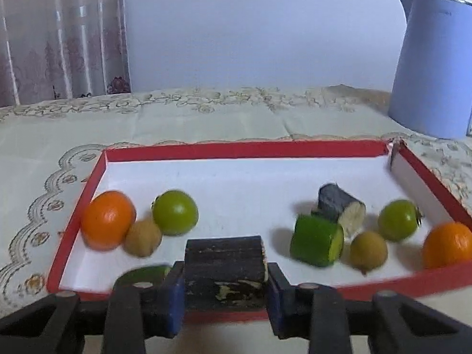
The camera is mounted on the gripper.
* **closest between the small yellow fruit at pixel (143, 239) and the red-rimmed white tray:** small yellow fruit
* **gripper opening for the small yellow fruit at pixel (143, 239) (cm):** 3.0
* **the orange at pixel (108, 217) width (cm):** 3.5
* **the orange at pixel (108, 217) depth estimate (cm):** 24.6
